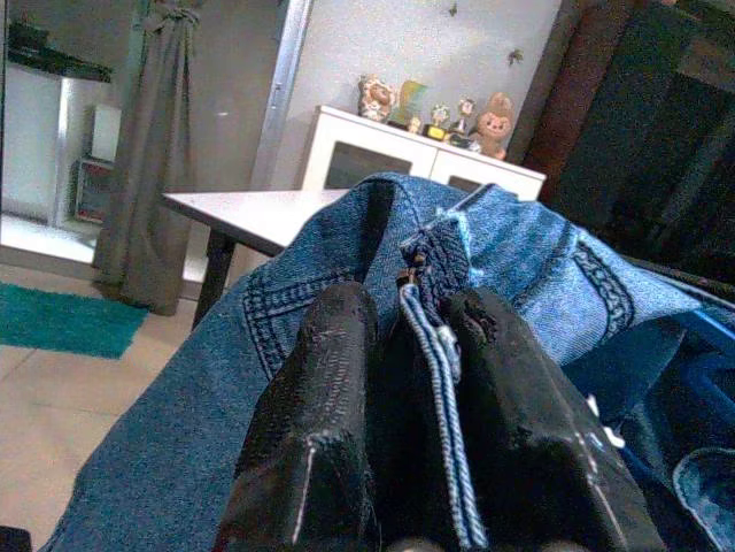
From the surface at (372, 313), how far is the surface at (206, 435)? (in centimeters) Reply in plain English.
The distance of the surface at (372, 313) from the surface at (206, 435) is about 6.2 centimetres.
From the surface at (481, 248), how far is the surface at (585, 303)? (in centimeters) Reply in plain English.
The distance of the surface at (481, 248) from the surface at (585, 303) is about 2.8 centimetres.
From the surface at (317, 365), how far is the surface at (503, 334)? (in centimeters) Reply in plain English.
The distance of the surface at (317, 365) from the surface at (503, 334) is about 2.9 centimetres.
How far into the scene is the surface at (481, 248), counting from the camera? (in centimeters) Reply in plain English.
The surface at (481, 248) sits 11.4 centimetres from the camera.
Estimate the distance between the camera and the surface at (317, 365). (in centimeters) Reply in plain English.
The distance between the camera and the surface at (317, 365) comes out to 6.7 centimetres.
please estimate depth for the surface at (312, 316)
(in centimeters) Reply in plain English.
The distance between the lens and the surface at (312, 316) is 7.8 centimetres.
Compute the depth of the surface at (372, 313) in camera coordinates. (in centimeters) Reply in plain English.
The photo places the surface at (372, 313) at a depth of 8.4 centimetres.
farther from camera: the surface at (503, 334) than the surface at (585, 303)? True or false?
False
